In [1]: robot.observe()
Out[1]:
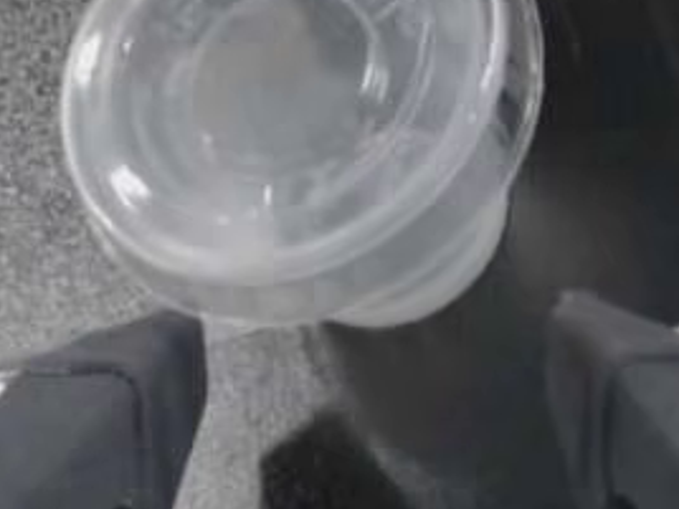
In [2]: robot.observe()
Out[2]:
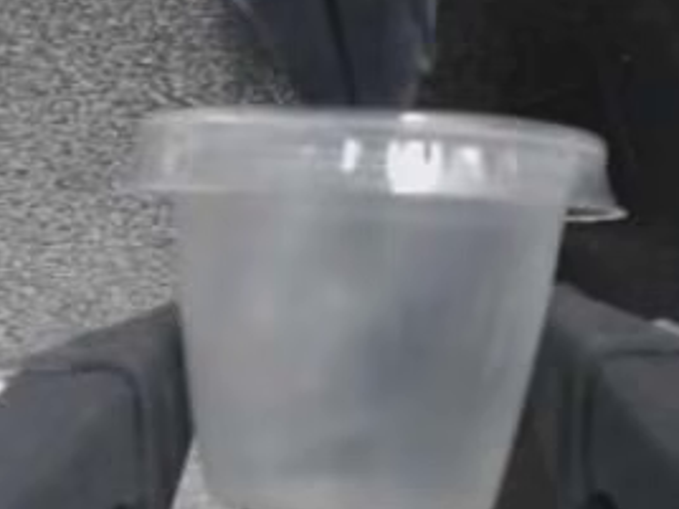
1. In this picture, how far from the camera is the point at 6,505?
0.080 m.
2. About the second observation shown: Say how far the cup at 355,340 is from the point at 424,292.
0.005 m.
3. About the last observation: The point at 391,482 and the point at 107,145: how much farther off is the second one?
0.076 m.
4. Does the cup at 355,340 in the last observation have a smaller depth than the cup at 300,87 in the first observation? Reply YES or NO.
YES.
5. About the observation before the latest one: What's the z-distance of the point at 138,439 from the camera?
0.107 m.
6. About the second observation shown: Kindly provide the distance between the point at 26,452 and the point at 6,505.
0.008 m.
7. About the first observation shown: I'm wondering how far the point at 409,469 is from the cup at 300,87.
0.042 m.
